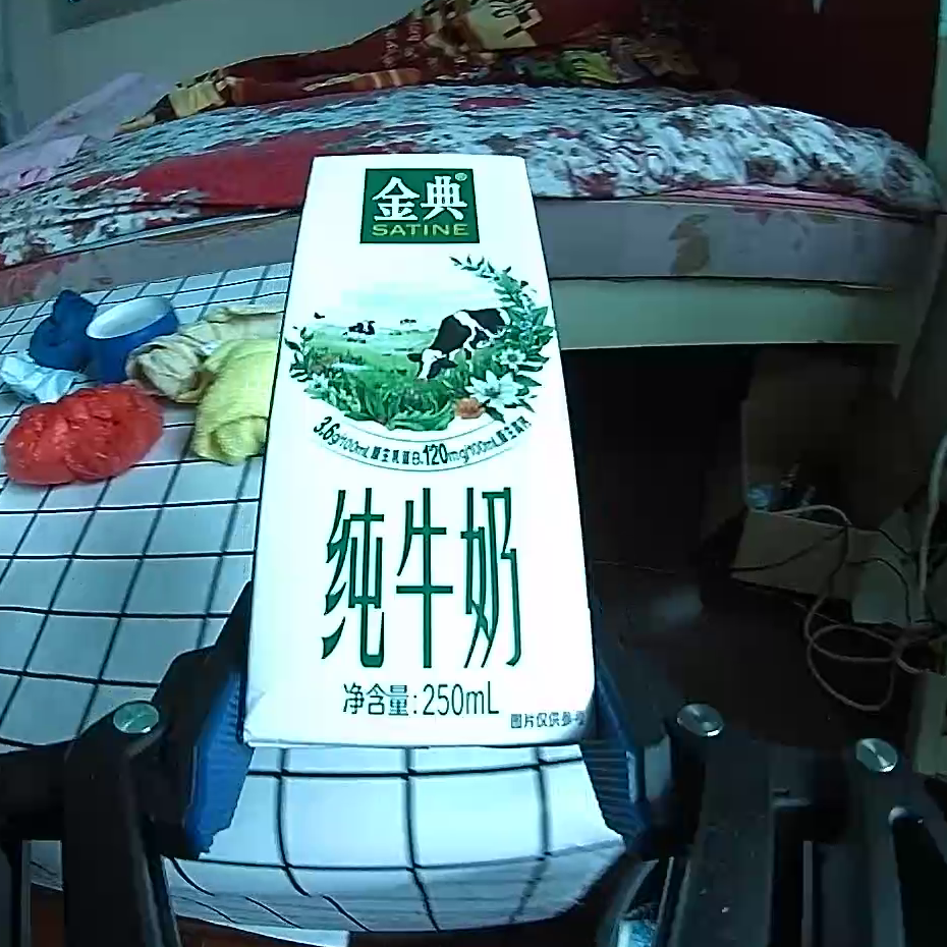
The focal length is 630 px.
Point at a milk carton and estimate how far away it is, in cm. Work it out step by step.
Pixel: (423, 450)
Opposite edges: (267, 448), (572, 453)
Apparent size = sqrt((572 - 267)**2 + (453 - 448)**2) = 305 px
Physical size ~ 4.9 cm
Depth = focal length * physical size / apparent size = 630 * 4.9 / 305 = 10.1 cm
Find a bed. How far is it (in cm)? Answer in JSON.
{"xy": [610, 148], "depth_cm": 62.4}
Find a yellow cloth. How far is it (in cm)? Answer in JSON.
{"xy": [234, 399], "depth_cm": 33.5}
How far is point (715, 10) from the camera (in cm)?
111.1
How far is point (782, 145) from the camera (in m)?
0.61
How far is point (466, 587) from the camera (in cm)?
8.9
